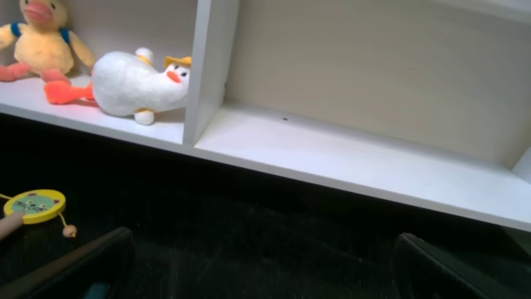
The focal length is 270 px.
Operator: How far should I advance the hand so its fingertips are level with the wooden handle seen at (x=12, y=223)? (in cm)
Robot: 11.8 cm
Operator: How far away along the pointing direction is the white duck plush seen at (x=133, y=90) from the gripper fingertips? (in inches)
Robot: 9.1 in
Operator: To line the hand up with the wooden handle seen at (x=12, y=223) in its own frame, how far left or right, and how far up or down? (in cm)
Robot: 24.4 cm to the left, 10.8 cm down
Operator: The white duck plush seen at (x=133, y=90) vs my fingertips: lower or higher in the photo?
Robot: higher
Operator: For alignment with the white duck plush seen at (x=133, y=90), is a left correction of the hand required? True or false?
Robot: true
